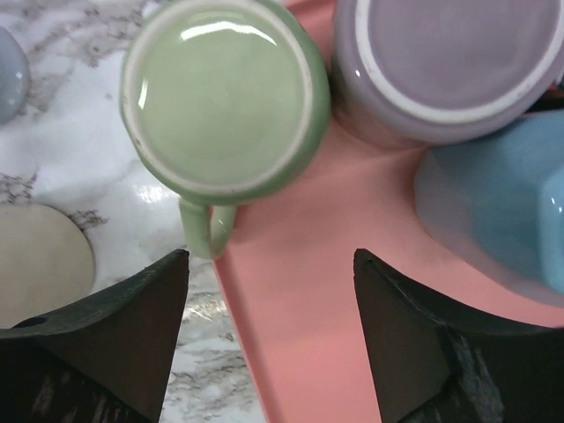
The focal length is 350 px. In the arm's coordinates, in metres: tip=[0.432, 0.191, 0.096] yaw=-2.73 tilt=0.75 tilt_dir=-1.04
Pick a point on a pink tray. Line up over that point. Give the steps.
Pink tray: pixel (285, 269)
Spot straight below the gripper: (288, 229)
Error right in the picture ≈ -0.002 m
Error up in the picture ≈ -0.027 m
Picture right, in the arm's axes = (cos(yaw), sin(yaw)) = (cos(-2.73), sin(-2.73)) = (-0.916, -0.400)
Picture up, in the arm's axes = (-sin(yaw), cos(yaw)) = (0.400, -0.916)
Move = error right × picture right + error up × picture up = -0.002 × (-0.916, -0.400) + (-0.027) × (0.400, -0.916) = (-0.009, 0.026) m
New position = tip + move = (0.432, 0.191) + (-0.009, 0.026) = (0.423, 0.217) m
Length of the move = √((-0.009)² + 0.026²) = 0.028 m
Lined up already (within 0.02 m)? 0.028 ≥ 0.02, so no
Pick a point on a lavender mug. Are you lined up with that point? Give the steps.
Lavender mug: pixel (441, 72)
Spot straight below the gripper: (288, 229)
Error right in the picture ≈ 0.064 m
Error up in the picture ≈ 0.070 m
Picture right, in the arm's axes = (cos(yaw), sin(yaw)) = (cos(-2.73), sin(-2.73)) = (-0.916, -0.400)
Picture up, in the arm's axes = (-sin(yaw), cos(yaw)) = (0.400, -0.916)
Move = error right × picture right + error up × picture up = 0.064 × (-0.916, -0.400) + 0.070 × (0.400, -0.916) = (-0.031, -0.090) m
New position = tip + move = (0.432, 0.191) + (-0.031, -0.090) = (0.401, 0.101) m
Length of the move = √((-0.031)² + (-0.090)²) = 0.095 m
Lined up (within 0.02 m)? 0.095 ≥ 0.02, so no
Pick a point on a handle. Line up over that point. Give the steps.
Handle: pixel (208, 233)
Spot straight below the gripper: (288, 229)
Error right in the picture ≈ -0.031 m
Error up in the picture ≈ 0.008 m
Picture right, in the arm's axes = (cos(yaw), sin(yaw)) = (cos(-2.73), sin(-2.73)) = (-0.916, -0.400)
Picture up, in the arm's axes = (-sin(yaw), cos(yaw)) = (0.400, -0.916)
Move = error right × picture right + error up × picture up = -0.031 × (-0.916, -0.400) + 0.008 × (0.400, -0.916) = (0.032, 0.005) m
New position = tip + move = (0.432, 0.191) + (0.032, 0.005) = (0.464, 0.196) m
Length of the move = √(0.032² + 0.005²) = 0.032 m
Lined up already (within 0.02 m)? 0.032 ≥ 0.02, so no
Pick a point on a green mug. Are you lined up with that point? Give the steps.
Green mug: pixel (226, 99)
Spot straight below the gripper: (288, 229)
Error right in the picture ≈ -0.011 m
Error up in the picture ≈ 0.064 m
Picture right, in the arm's axes = (cos(yaw), sin(yaw)) = (cos(-2.73), sin(-2.73)) = (-0.916, -0.400)
Picture up, in the arm's axes = (-sin(yaw), cos(yaw)) = (0.400, -0.916)
Move = error right × picture right + error up × picture up = -0.011 × (-0.916, -0.400) + 0.064 × (0.400, -0.916) = (0.036, -0.054) m
New position = tip + move = (0.432, 0.191) + (0.036, -0.054) = (0.468, 0.137) m
Length of the move = √(0.036² + (-0.054)²) = 0.065 m
Lined up (within 0.02 m)? 0.065 ≥ 0.02, so no
